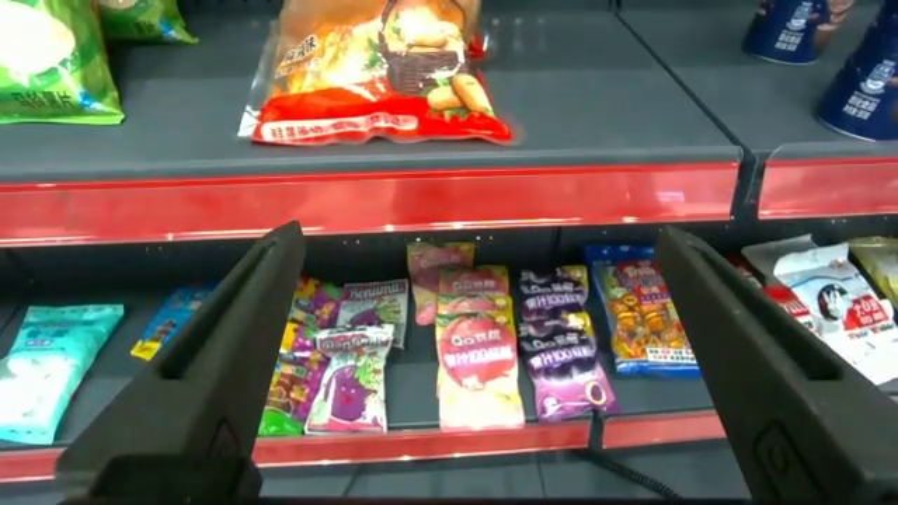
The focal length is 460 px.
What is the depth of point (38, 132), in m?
0.334
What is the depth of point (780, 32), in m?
0.410
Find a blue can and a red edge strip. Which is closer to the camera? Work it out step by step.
Blue can: at (793, 27), depth ≈ 40.2 cm
Red edge strip: at (410, 201), depth ≈ 30.0 cm
Compare the depths: 30.0 < 40.2
Closer to the camera: red edge strip
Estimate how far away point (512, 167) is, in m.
0.301
